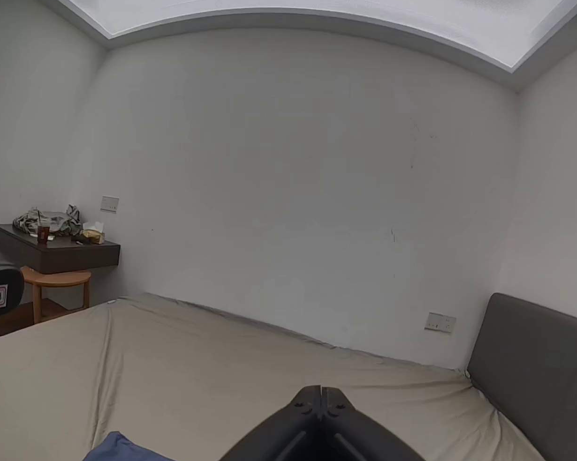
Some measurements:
Measured from the camera, is point (356, 222) farther than point (164, 126)? (yes/no) No.
Point (457, 278) is how far from the camera? Around 1.23 m.
Compute the depth of point (499, 236) in camera coordinates. Around 1.20 m.
Point (356, 222) to point (457, 278), how far? Around 0.64 m.
Say how far point (125, 117) is from point (246, 161). Around 1.07 m.
Looking at this photo, what's the depth of point (196, 296)? Around 1.46 m.
how far apart point (196, 296) and point (164, 126) Around 1.09 m.
Report the depth value at point (246, 161). Around 1.46 m.
